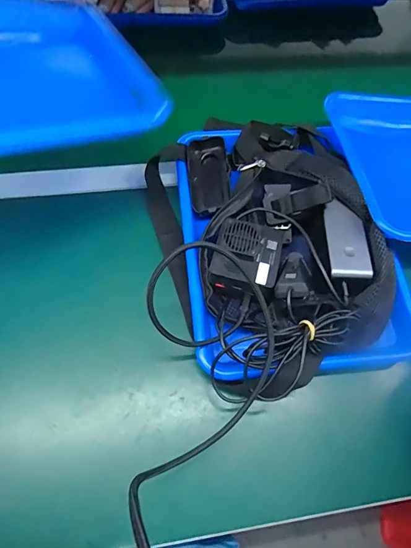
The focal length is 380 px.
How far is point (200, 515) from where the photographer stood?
35.2cm

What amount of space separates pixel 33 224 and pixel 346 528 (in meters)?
1.032

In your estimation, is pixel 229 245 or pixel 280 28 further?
pixel 280 28

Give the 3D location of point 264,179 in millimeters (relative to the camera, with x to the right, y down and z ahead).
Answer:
(75, -120, 474)

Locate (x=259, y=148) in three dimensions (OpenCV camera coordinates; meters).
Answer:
(0.072, -0.167, 0.496)

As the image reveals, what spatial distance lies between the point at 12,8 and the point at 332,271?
46.9 centimetres

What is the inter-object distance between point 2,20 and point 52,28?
2.09 inches

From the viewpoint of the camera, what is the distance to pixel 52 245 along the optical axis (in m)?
0.482

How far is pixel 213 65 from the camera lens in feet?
2.448

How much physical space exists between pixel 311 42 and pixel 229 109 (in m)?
0.250

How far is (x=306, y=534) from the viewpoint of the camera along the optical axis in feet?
3.112

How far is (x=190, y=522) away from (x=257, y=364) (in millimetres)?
158

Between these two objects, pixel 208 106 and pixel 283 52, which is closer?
pixel 208 106

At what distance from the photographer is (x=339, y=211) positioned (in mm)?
428

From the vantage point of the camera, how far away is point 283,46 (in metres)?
0.775

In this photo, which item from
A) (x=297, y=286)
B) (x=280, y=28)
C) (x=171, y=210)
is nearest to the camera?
(x=297, y=286)

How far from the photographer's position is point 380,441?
1.300 feet

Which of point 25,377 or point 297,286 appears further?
point 25,377

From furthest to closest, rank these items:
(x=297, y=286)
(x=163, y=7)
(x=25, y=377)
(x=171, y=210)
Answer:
(x=163, y=7)
(x=171, y=210)
(x=25, y=377)
(x=297, y=286)

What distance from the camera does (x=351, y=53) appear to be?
0.815 metres

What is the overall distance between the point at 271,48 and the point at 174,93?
269mm

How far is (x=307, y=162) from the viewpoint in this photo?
48.3 centimetres

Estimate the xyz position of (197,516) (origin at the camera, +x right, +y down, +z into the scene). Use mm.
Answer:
(-8, 228, 351)
